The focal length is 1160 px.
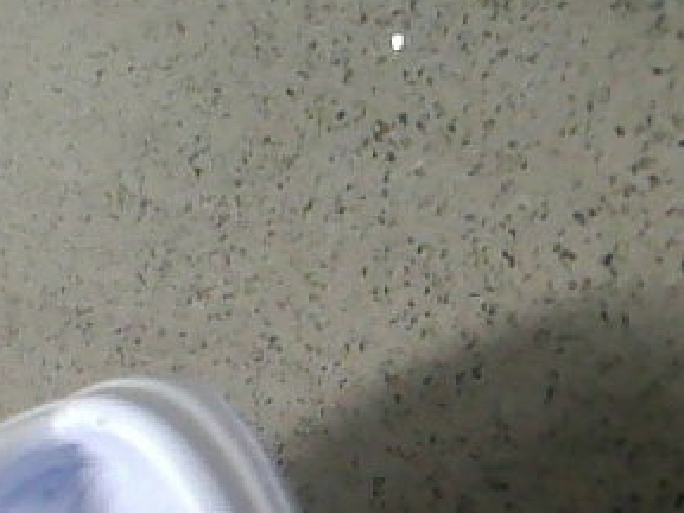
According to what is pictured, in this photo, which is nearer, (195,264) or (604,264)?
(604,264)

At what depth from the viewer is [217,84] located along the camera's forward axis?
35.7 centimetres

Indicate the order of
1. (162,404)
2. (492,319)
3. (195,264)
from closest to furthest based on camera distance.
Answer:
1. (162,404)
2. (492,319)
3. (195,264)

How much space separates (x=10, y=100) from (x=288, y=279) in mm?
212

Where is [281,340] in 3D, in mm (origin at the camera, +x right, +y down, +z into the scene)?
(-16, 22, 305)

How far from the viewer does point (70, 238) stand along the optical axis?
405 millimetres

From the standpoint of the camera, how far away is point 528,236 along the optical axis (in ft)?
0.824

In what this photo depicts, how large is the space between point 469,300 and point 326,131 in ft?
0.245

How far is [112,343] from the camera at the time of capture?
0.369 metres

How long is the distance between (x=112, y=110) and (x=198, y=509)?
11.82 inches

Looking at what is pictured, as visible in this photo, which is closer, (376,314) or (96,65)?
(376,314)

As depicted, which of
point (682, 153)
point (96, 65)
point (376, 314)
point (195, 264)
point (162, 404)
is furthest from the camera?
point (96, 65)

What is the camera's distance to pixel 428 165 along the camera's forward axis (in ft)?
0.917

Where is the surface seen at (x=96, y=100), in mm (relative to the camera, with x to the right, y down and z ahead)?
(-87, -55, 414)

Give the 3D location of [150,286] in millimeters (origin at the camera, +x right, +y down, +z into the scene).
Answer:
(-60, 9, 359)

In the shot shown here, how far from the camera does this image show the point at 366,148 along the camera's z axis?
0.975ft

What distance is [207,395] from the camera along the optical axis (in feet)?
0.469

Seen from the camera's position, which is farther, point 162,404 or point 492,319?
point 492,319

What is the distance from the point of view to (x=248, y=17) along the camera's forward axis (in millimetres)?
352

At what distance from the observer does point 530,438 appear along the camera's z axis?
237 millimetres

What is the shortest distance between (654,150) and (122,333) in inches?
7.51

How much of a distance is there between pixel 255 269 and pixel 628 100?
0.390 feet

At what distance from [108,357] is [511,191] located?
165 mm
